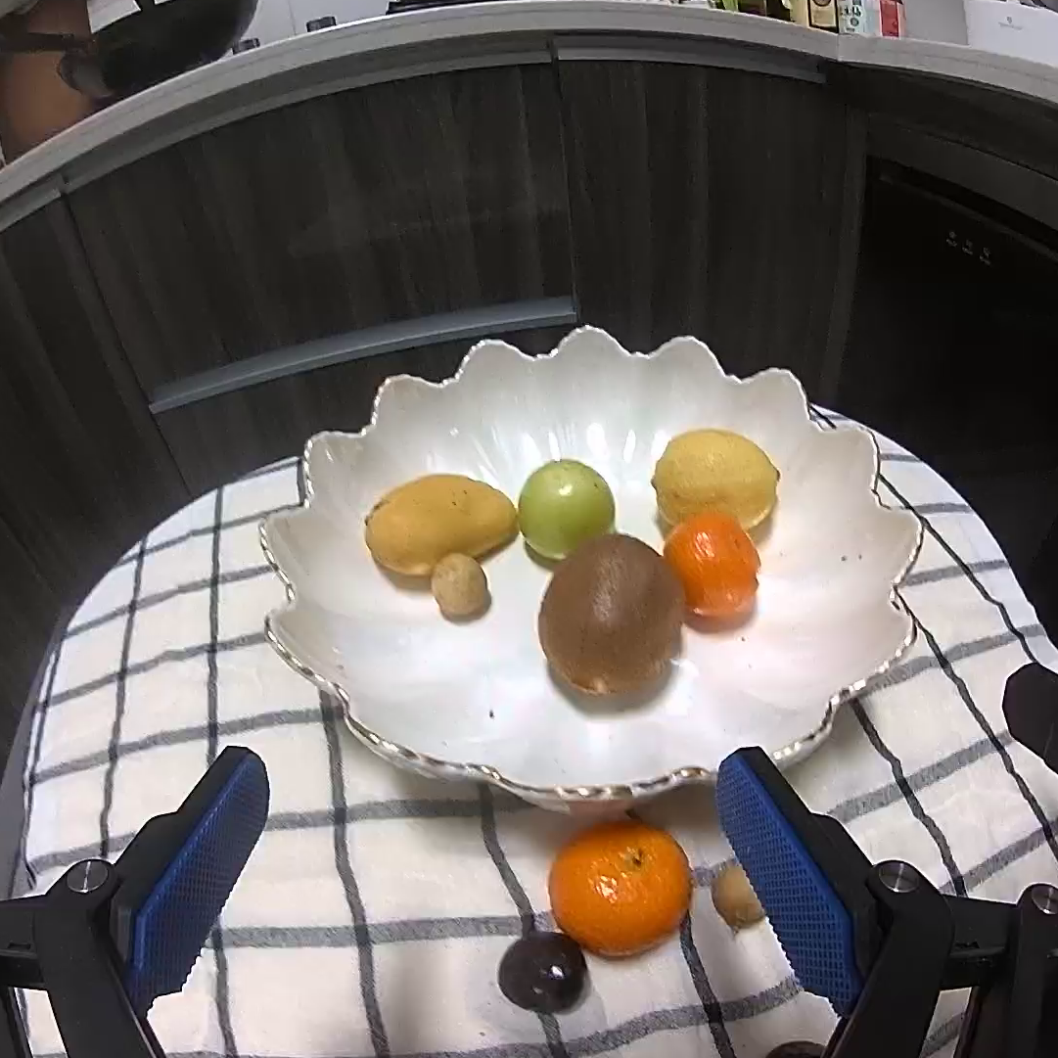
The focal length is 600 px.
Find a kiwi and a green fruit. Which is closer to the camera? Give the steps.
Kiwi: pixel (610, 614), depth ≈ 22.1 cm
Green fruit: pixel (566, 509), depth ≈ 27.8 cm
Compare the depths: 22.1 < 27.8
Closer to the camera: kiwi
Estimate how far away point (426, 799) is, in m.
0.23
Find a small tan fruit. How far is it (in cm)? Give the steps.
Pixel: (461, 584)
Opposite edges: (448, 554), (470, 621)
Size in the image = √((470 − 448)² + (621 − 554)²) = 71 px
Real size ≈ 3.3 cm
Distance from the camera = focal length × real size / size in the image = 600 × 3.3 / 71 = 27.9 cm
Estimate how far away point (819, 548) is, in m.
0.27
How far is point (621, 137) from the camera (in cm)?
54.5
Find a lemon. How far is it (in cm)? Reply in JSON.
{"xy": [715, 491], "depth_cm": 26.4}
